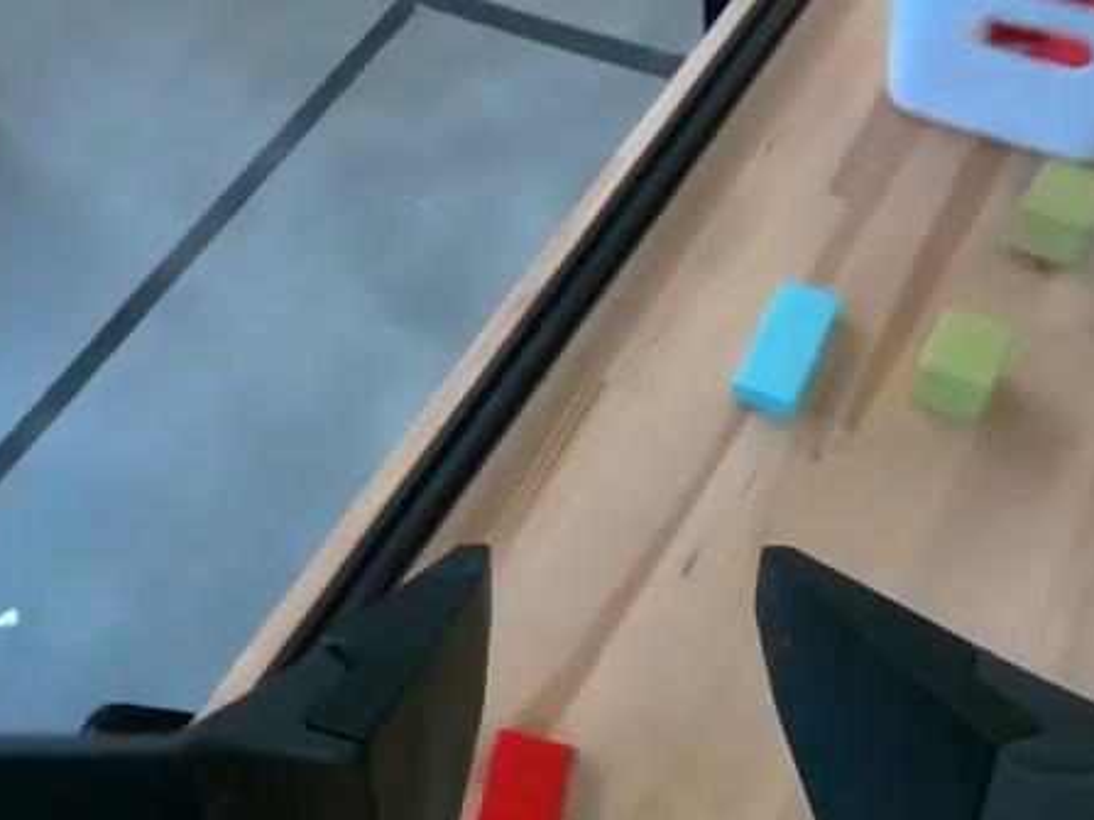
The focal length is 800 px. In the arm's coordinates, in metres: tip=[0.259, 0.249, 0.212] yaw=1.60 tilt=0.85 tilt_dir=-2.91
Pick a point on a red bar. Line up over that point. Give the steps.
Red bar: pixel (520, 801)
Going straight down, the gripper lands at: (722, 755)
Error right in the image ≈ -0.073 m
Error up in the image ≈ -0.016 m
Image right, in the arm's axes = (cos(yaw), sin(yaw)) = (cos(1.60), sin(1.60)) = (-0.029, 1.000)
Image up, in the arm's axes = (-sin(yaw), cos(yaw)) = (-1.000, -0.029)
Move = error right × image right + error up × image up = -0.073 × (-0.029, 1.000) + (-0.016) × (-1.000, -0.029) = (0.018, -0.073) m
New position = tip + move = (0.259, 0.249) + (0.018, -0.073) = (0.277, 0.176) m
Length of the move = √(0.018² + (-0.073)²) = 0.075 m
Lined up before moving (within 0.02 m)? 0.075 ≥ 0.02, so no
